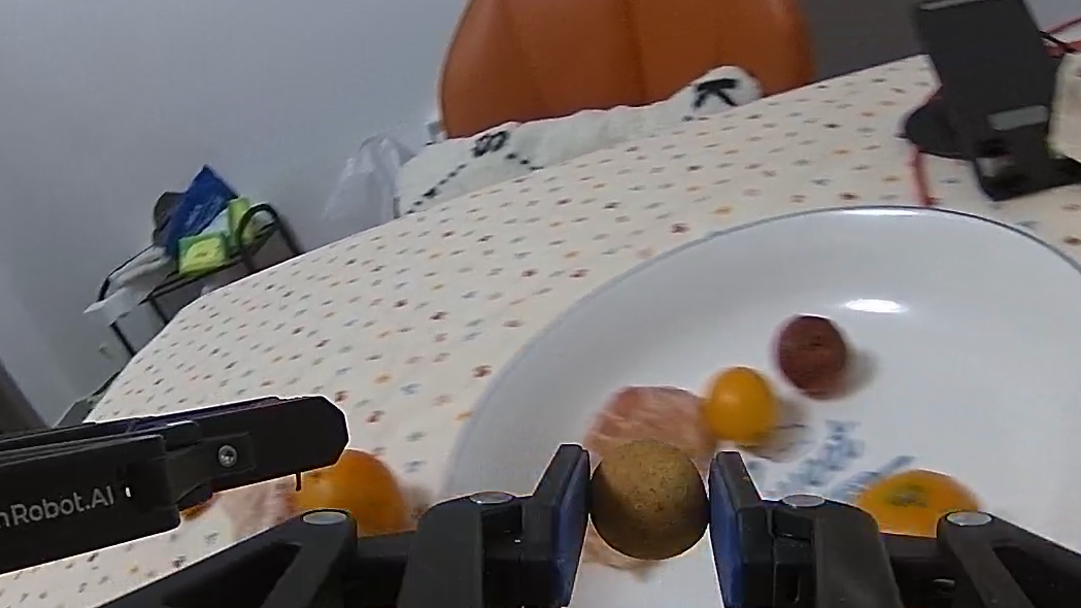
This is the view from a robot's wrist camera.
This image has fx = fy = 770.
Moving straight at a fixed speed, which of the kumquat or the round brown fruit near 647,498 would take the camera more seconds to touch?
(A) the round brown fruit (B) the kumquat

(B)

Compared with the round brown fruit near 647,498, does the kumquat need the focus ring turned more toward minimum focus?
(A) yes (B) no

(B)

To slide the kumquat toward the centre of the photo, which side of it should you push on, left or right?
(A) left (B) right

(B)

